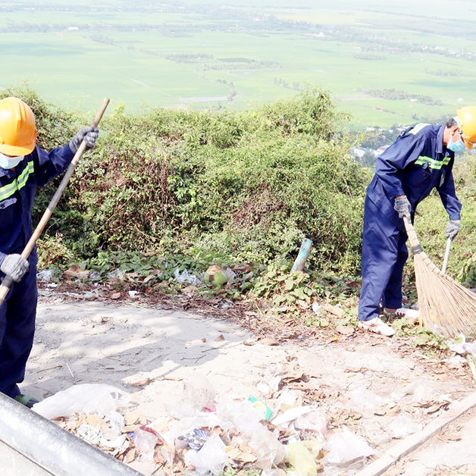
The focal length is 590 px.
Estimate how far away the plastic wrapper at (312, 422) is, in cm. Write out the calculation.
Endpoints: (294, 423), (327, 423)
Real size ≈ 18.7 cm
Apparent size = 327 − 294 = 33 px
Depth = focal length × real size / apparent size = 590 × 18.7 / 33 = 334.3 cm
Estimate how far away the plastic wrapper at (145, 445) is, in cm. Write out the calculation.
Endpoints: (144, 430), (144, 462)
Real size ≈ 16.4 cm
Apparent size = 462 − 430 = 32 px
Depth = focal length × real size / apparent size = 590 × 16.4 / 32 = 302.4 cm
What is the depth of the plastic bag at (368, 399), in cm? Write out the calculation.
Endpoints: (350, 393), (376, 408)
Real size ≈ 19.0 cm
Apparent size = √((376 − 350)² + (408 − 393)²) = 30 px
Depth = focal length × real size / apparent size = 590 × 19.0 / 30 = 373.7 cm
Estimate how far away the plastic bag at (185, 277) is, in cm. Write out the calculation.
Endpoints: (173, 274), (201, 281)
Real size ≈ 28.7 cm
Apparent size = √((201 − 173)² + (281 − 274)²) = 29 px
Depth = focal length × real size / apparent size = 590 × 28.7 / 29 = 583.9 cm
